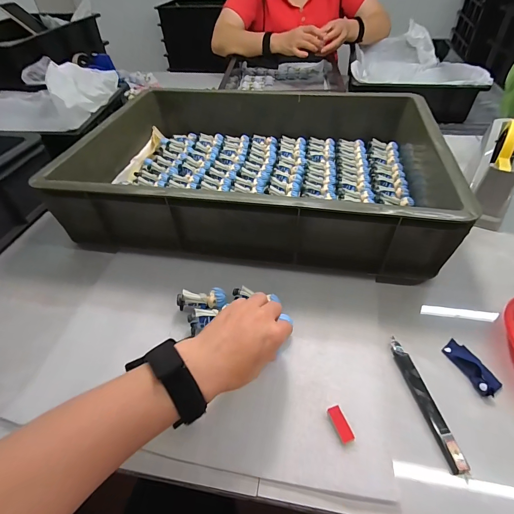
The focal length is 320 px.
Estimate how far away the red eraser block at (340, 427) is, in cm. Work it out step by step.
Opposite edges: (331, 406), (349, 442)
Actual span across the view ≈ 4.1 cm
Span in pixels = sqrt((349 - 331)^2 + (442 - 406)^2) = 40 px
Depth = focal length * actual span / span in pixels = 320 * 4.1 / 40 = 32.8 cm
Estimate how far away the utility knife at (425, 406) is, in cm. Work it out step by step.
Opposite edges: (392, 336), (463, 474)
Actual span across the view ≈ 16.6 cm
Span in pixels = sqrt((463 - 392)^2 + (474 - 336)^2) = 155 px
Depth = focal length * actual span / span in pixels = 320 * 16.6 / 155 = 34.3 cm
